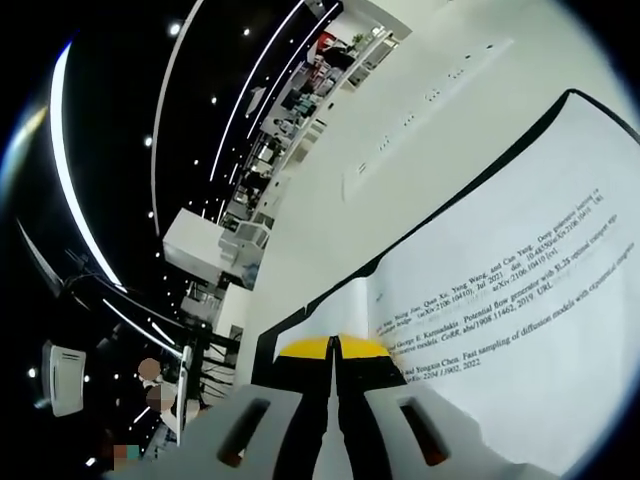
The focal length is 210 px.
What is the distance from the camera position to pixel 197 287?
14.090ft

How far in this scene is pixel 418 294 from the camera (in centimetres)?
9.2

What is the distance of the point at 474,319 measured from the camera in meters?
0.062

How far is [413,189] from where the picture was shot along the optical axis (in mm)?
149

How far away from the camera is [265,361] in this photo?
26.7 cm

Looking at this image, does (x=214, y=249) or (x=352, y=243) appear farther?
(x=214, y=249)

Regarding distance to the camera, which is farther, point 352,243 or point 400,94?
point 400,94

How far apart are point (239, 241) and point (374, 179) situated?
11.233ft

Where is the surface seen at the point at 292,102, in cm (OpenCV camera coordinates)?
(-95.3, -373.2, 458.6)

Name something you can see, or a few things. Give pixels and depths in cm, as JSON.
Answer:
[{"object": "printed page", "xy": [501, 299], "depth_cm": 5.6}]

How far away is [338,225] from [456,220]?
16.5 centimetres

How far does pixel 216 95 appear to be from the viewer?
2.903 metres

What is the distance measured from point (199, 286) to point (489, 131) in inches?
212.05

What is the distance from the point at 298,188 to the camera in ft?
2.009

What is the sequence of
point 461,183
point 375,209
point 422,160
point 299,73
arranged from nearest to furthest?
point 461,183 < point 422,160 < point 375,209 < point 299,73

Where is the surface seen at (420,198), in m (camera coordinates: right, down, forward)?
(0.065, -0.033, 0.138)

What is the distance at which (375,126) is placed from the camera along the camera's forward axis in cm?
27.8

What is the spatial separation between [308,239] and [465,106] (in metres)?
0.269
